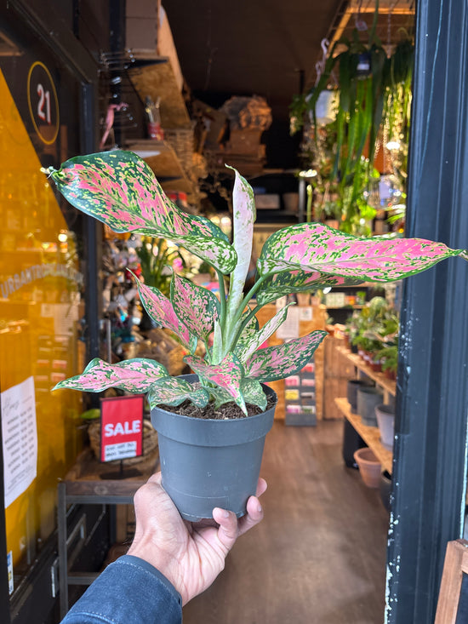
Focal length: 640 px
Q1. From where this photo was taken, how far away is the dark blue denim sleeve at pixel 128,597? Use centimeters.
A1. About 67.3 centimeters

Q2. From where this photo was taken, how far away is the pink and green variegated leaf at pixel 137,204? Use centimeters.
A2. About 60.7 centimeters

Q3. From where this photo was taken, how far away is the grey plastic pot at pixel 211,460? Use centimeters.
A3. About 69.7 centimeters

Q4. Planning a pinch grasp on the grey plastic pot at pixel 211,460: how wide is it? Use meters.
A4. About 0.137 meters

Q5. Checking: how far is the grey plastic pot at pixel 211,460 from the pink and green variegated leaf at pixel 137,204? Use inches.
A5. About 11.2 inches

